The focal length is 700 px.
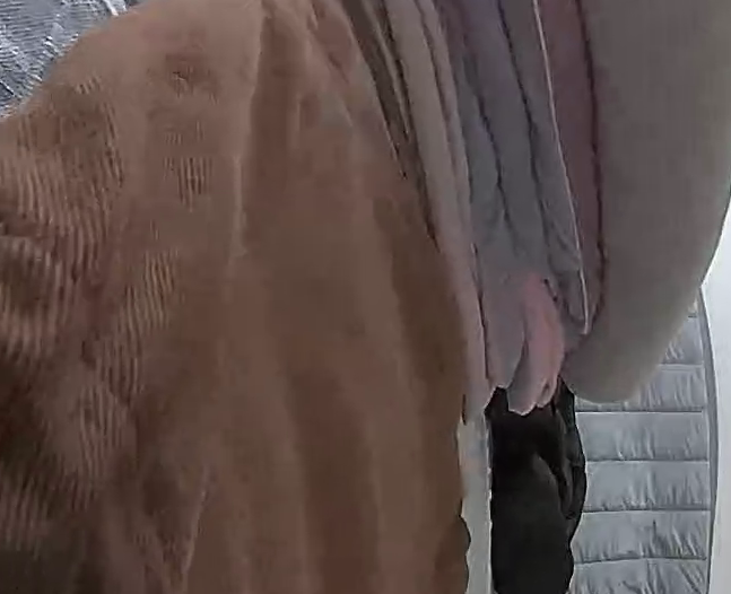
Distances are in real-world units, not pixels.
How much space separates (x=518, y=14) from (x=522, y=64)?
6.6cm

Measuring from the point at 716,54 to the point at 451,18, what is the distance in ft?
1.008

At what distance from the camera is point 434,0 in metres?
0.715

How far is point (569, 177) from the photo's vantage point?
2.942 ft

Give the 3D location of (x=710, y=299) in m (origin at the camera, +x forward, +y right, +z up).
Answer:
(2.271, 1.240, 0.045)

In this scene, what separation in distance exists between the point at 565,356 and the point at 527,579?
66.8 centimetres

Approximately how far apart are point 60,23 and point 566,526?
1.634 metres

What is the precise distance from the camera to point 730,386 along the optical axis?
2.183 m

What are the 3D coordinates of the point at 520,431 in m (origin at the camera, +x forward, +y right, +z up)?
(1.574, 0.366, -0.295)

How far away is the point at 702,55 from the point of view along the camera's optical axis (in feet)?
2.273

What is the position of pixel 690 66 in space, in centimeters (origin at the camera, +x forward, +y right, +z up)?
(70.9, 38.6, 27.3)

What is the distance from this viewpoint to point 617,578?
6.566ft

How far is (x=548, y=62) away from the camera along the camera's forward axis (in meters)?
0.764

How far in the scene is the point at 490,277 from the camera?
96.6 cm

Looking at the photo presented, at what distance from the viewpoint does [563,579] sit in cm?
152.3

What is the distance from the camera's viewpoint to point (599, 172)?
2.866 ft

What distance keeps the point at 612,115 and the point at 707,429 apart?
167.0cm

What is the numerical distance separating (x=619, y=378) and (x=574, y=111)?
50.7 cm
